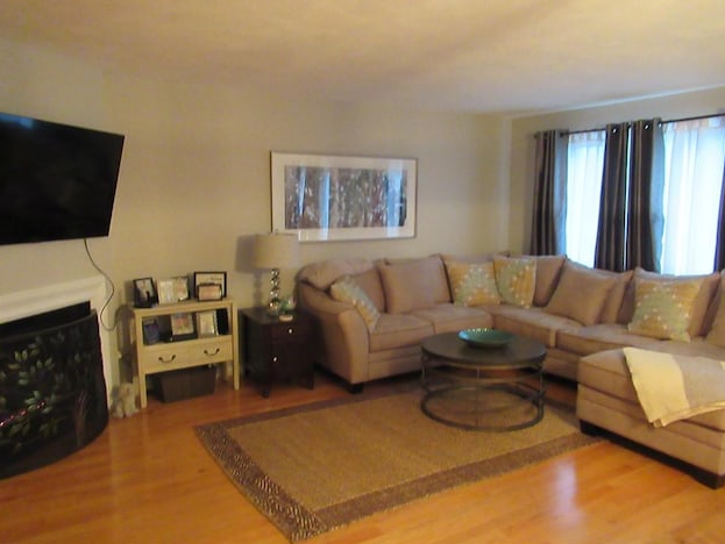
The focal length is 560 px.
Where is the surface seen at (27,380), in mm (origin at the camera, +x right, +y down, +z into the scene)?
(-1750, 568, 2934)

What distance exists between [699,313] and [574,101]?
2064 mm

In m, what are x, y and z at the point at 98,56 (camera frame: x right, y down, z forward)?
(-1.61, -1.31, 3.41)

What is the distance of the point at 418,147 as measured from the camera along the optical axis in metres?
5.37

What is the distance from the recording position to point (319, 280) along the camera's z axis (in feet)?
15.0

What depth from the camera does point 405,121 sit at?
17.2 ft

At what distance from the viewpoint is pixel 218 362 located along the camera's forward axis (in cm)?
418

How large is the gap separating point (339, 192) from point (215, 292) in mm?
1448

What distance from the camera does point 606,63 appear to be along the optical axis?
3.51 m

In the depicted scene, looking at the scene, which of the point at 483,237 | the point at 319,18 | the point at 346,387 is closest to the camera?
the point at 319,18

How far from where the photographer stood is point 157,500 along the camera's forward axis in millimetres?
2711

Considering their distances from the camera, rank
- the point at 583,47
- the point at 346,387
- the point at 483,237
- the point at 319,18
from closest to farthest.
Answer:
the point at 319,18
the point at 583,47
the point at 346,387
the point at 483,237

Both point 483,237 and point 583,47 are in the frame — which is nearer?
point 583,47

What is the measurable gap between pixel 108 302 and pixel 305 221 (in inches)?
66.3

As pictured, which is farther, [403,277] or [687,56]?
[403,277]

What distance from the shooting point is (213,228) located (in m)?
4.39

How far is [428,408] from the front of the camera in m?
3.89

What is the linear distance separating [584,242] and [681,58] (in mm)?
2065

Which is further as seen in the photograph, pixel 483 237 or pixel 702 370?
pixel 483 237

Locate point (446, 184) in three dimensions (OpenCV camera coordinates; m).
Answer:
(0.84, -0.88, 5.60)

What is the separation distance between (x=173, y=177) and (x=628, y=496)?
11.7ft

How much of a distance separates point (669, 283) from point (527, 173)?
6.99 feet

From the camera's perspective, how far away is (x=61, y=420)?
3.12 meters
